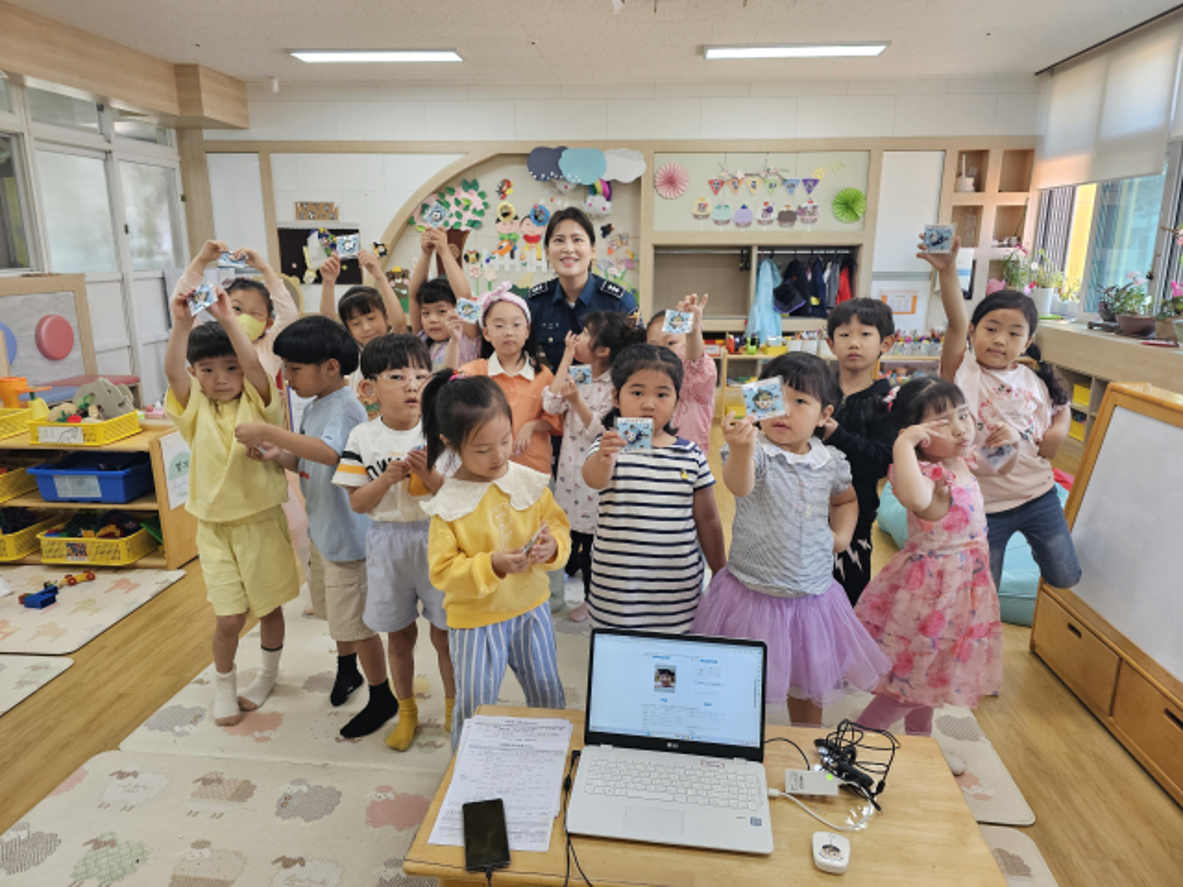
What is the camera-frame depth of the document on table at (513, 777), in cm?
132.4
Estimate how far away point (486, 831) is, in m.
1.188
